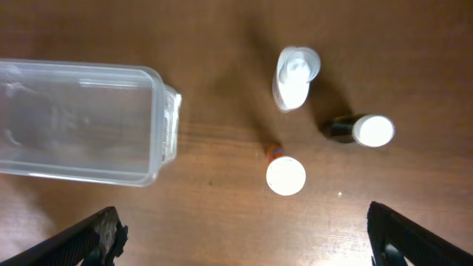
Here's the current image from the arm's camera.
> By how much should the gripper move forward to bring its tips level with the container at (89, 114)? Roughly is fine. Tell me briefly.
About 28 centimeters.
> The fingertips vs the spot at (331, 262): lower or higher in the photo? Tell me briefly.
The fingertips are higher in the photo.
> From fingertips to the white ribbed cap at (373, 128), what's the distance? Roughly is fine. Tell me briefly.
I estimate 19 centimeters.
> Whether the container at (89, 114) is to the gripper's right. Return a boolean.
False
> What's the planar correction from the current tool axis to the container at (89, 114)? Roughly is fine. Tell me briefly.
You'd move 23 centimeters to the left and 6 centimeters down.
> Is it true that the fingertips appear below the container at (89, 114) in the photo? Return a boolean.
True.
